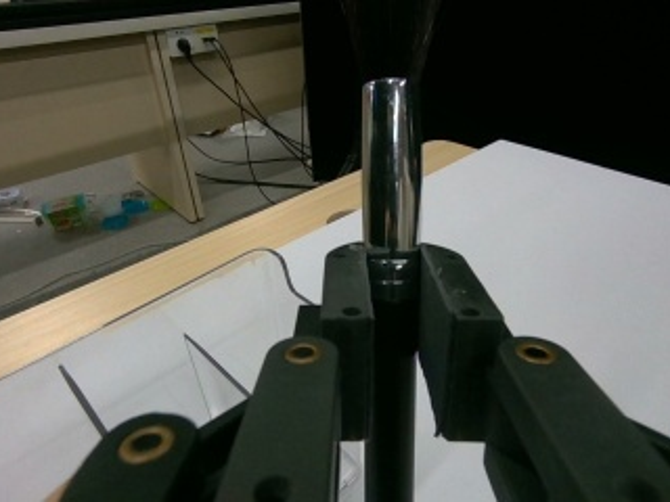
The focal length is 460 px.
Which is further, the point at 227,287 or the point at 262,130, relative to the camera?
the point at 262,130

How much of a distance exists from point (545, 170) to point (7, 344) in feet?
1.651

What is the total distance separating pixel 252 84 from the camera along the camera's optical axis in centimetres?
164.9

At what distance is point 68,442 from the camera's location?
0.160 m

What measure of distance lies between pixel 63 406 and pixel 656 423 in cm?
27.1

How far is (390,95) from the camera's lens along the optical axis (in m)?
0.093

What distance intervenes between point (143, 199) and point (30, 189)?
0.603 m

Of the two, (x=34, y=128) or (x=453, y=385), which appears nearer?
(x=453, y=385)

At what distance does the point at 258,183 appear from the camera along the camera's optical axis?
199.9cm

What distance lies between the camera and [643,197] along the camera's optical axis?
415 millimetres

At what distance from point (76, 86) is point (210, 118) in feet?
1.391

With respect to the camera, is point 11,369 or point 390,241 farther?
point 11,369

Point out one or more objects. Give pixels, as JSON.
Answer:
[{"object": "chrome ferrule", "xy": [390, 168]}]

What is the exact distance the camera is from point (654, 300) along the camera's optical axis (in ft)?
1.003

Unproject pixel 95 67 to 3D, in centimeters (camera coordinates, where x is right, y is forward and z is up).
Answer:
(-68.4, 132.1, 52.4)

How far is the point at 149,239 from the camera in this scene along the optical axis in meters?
1.728

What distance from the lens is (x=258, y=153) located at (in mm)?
2291

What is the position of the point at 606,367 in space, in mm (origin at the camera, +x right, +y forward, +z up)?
(160, 260, -69)
